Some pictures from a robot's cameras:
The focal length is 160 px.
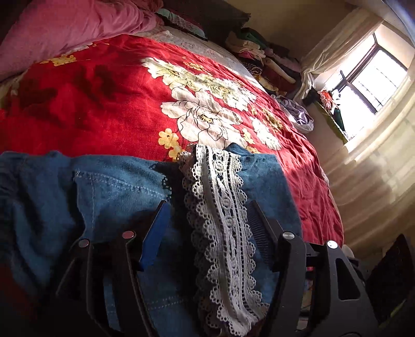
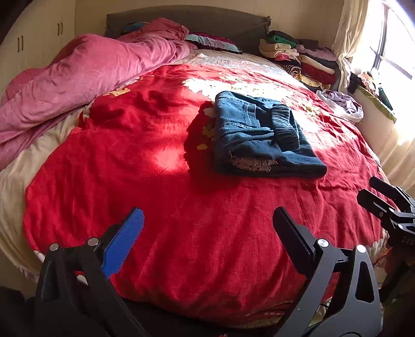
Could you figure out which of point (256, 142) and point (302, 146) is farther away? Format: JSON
{"answer": "point (302, 146)"}
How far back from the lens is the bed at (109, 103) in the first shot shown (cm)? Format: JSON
{"answer_cm": 17.3}
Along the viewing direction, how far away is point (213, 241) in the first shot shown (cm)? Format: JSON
{"answer_cm": 12.0}
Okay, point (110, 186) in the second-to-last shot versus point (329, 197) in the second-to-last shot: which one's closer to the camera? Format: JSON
{"answer": "point (110, 186) in the second-to-last shot"}
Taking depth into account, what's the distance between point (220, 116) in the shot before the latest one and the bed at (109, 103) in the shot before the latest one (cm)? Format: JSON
{"answer_cm": 19.7}
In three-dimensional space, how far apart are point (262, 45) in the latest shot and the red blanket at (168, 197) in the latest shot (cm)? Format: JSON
{"answer_cm": 211.2}
